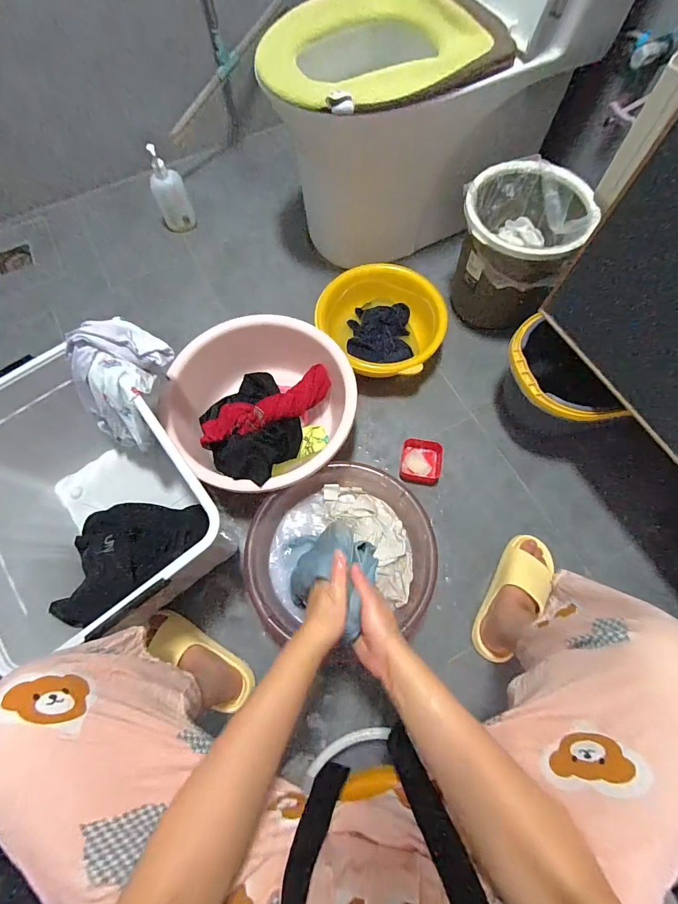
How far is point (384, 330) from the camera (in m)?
0.973
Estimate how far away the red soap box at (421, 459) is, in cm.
88.6
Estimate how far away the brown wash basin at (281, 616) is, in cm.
74.8
